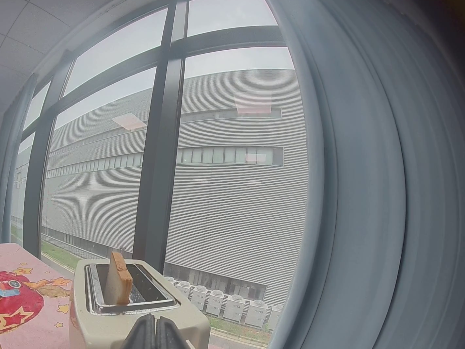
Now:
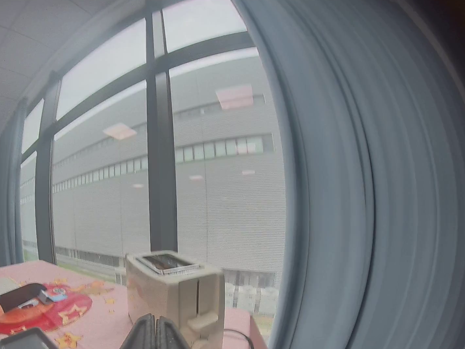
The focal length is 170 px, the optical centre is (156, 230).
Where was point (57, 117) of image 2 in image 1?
[62, 97]
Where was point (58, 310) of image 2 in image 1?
[0, 310]
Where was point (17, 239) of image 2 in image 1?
[5, 217]
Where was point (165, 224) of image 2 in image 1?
[152, 225]
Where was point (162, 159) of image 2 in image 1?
[161, 150]
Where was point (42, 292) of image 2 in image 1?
out of view
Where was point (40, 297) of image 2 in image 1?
out of view
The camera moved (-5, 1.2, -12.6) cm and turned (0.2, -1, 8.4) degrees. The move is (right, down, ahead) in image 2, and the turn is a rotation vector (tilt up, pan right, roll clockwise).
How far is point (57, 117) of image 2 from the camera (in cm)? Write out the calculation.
In image 1: (62, 97)
Lens distortion: too large to triangulate
Estimated depth ≈ 157.8 cm
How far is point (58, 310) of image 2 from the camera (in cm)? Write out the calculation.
In image 1: (0, 310)
Lens distortion: too large to triangulate
Estimated depth ≈ 42.7 cm
